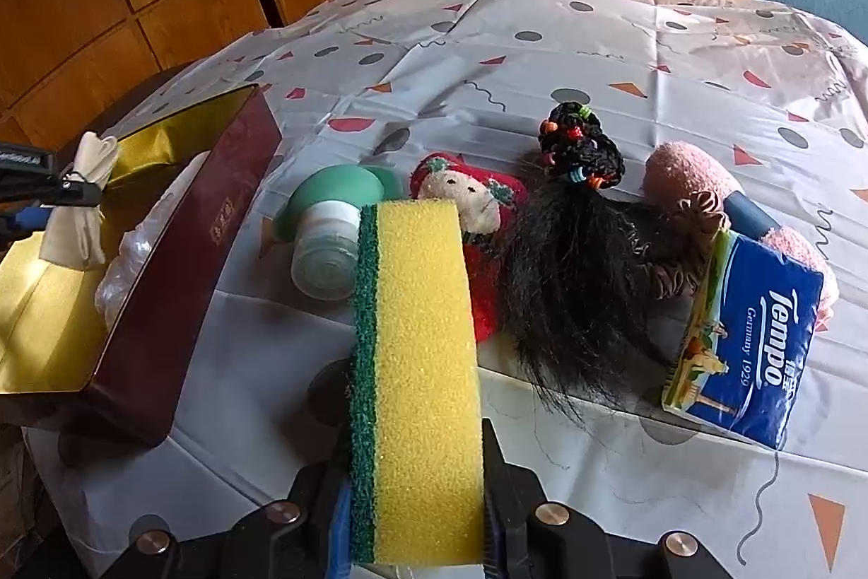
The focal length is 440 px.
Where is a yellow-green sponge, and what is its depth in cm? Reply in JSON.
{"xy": [415, 398], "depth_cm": 9.6}
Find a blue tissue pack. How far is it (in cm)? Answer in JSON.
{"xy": [741, 363], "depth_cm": 12.4}
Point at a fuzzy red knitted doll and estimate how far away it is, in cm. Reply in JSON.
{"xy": [486, 197], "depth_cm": 18.2}
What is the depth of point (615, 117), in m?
0.268
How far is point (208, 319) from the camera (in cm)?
22.3
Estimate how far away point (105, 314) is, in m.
0.196
